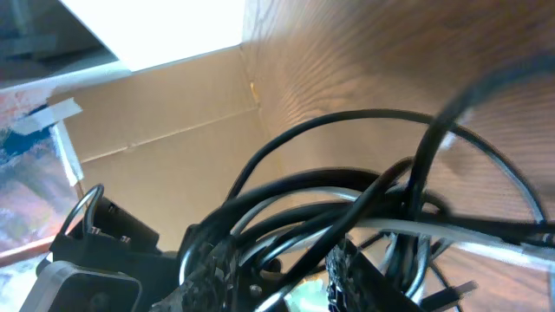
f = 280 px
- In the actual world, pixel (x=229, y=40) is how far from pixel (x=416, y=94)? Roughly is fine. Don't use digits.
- seventy-five centimetres
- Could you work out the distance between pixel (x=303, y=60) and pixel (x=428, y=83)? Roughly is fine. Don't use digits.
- twenty-five centimetres
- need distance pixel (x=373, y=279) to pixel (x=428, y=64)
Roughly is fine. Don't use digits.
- nineteen centimetres
